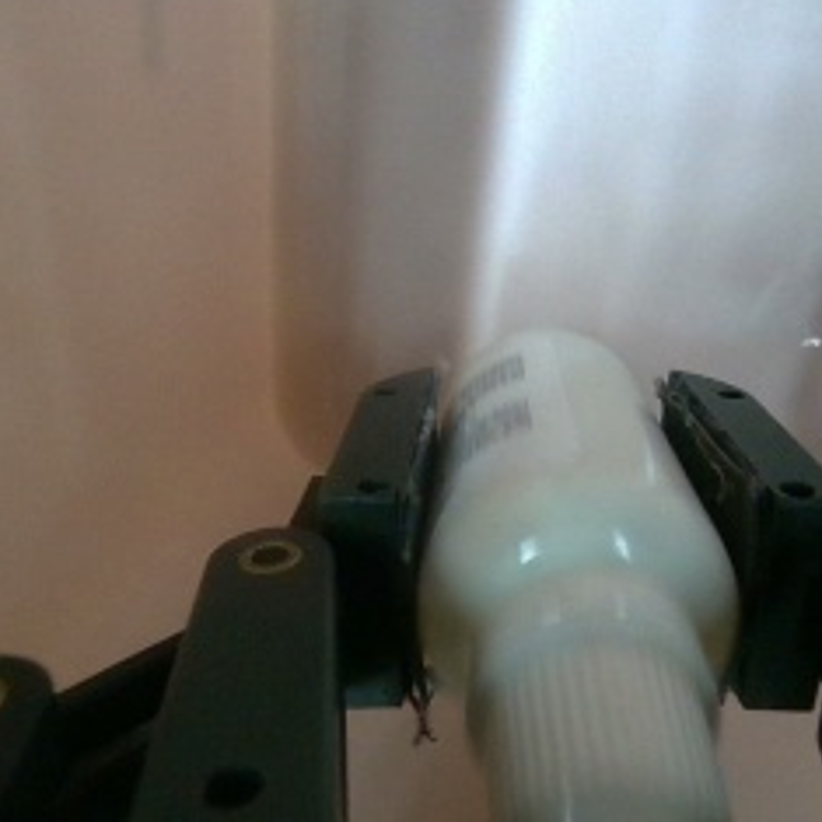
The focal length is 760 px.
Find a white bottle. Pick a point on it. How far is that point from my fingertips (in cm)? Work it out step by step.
Where the fingertips would meet: at (534, 446), depth ≈ 11.2 cm
White bottle: at (575, 585), depth ≈ 6.6 cm
Ahead = object depth − fingertip depth = 6.6 − 11.2 = -4.6 cm
Right of the fingertips ≈ 0.0 cm
Down from the fingertips ≈ 1.0 cm
Straight-line distance = √(ahead² + right² + down²) = √((-4.6)² + 0.0² + 1.0²) = 4.7 cm
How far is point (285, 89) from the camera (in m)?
0.12
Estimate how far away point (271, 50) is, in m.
0.12
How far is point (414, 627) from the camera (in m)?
0.08
